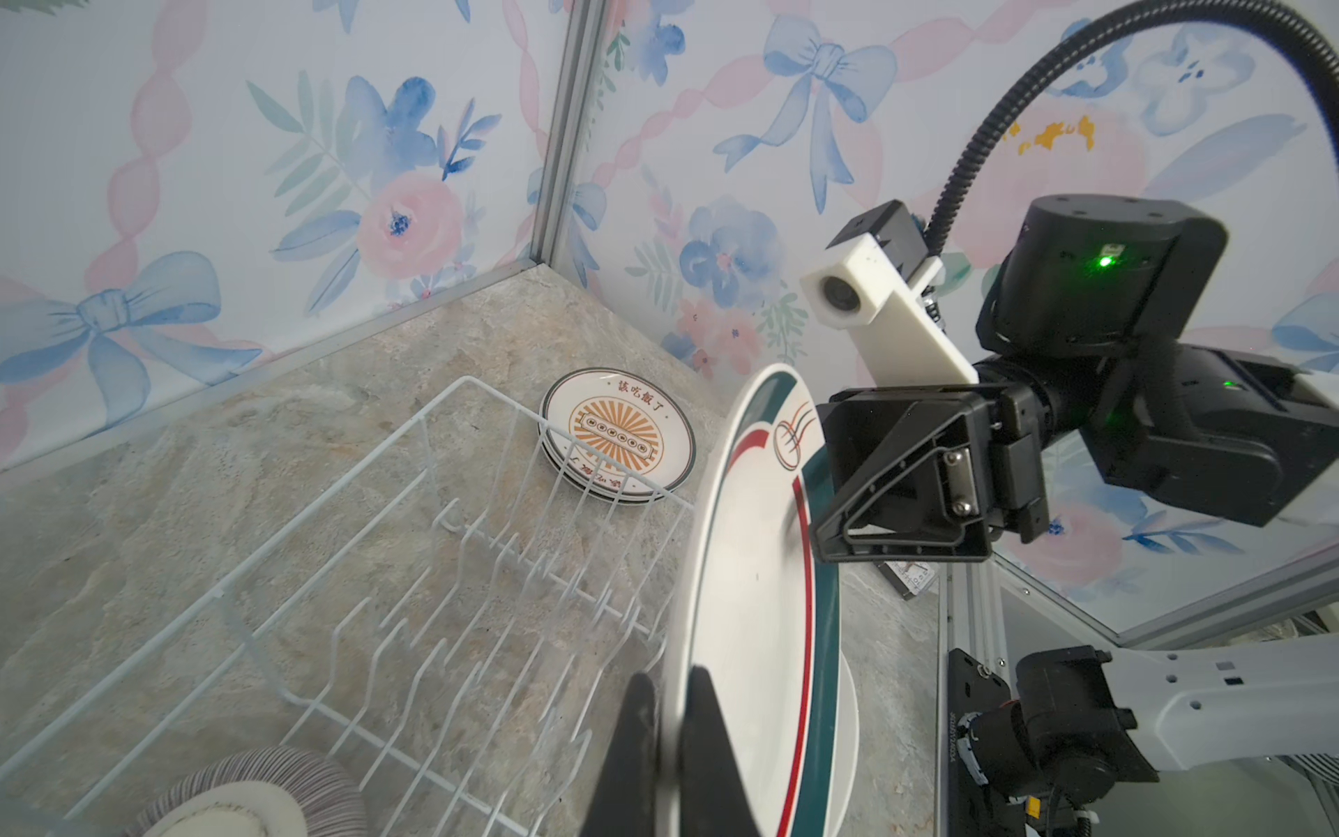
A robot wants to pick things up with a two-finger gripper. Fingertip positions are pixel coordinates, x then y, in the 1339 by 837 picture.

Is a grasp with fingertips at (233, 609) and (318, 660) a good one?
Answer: Yes

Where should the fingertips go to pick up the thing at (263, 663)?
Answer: [[266, 610], [310, 641]]

